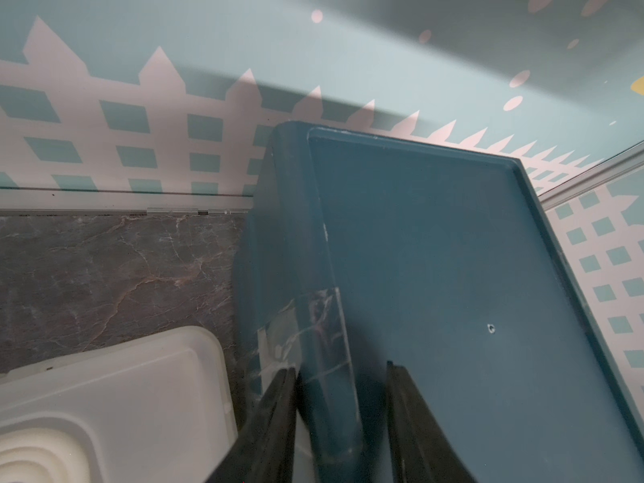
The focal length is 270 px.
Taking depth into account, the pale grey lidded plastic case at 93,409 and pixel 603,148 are 75 cm apart.
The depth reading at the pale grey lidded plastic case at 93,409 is 14 cm.
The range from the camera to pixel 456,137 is 36 cm.
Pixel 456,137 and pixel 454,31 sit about 16 cm from each other.
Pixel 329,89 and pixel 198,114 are 12 cm apart.
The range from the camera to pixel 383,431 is 9 cm.
